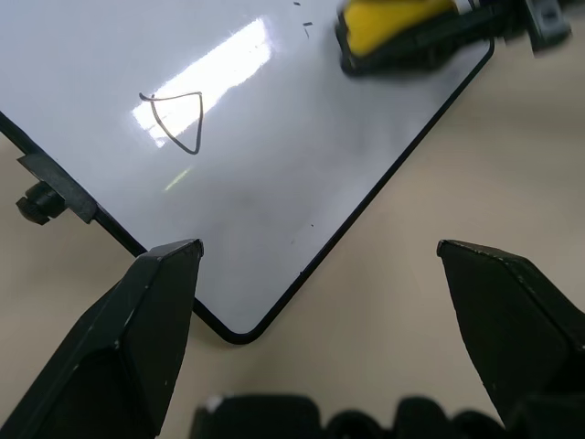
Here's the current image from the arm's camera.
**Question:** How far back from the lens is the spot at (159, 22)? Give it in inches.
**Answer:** About 6.2 in.

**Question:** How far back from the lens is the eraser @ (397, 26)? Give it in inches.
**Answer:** About 7.1 in.

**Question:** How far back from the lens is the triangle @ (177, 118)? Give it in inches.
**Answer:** About 6.2 in.

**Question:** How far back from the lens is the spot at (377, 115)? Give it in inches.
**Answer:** About 8.1 in.

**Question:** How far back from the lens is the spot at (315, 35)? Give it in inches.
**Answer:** About 7.5 in.

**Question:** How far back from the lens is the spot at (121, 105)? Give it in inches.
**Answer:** About 5.8 in.

